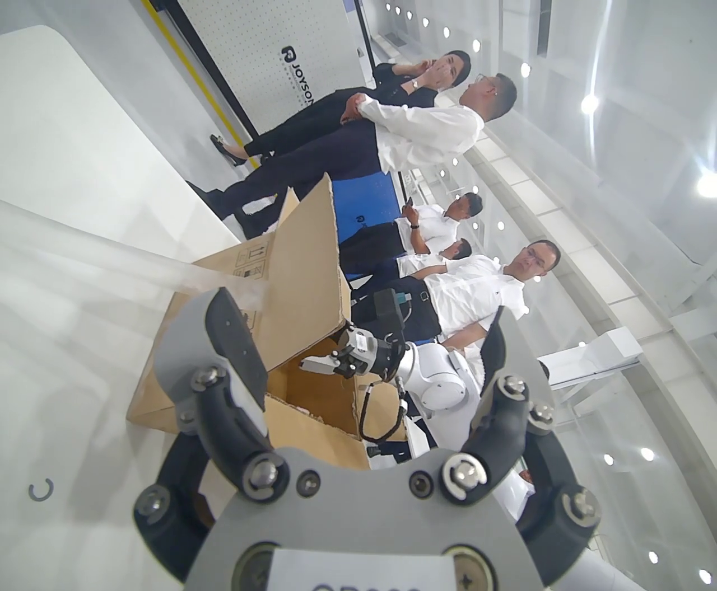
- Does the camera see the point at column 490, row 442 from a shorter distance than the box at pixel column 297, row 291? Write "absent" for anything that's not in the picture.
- Yes
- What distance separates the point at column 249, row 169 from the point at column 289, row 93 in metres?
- Approximately 0.633 meters
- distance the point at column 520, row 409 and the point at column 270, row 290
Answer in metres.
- Approximately 0.275 meters
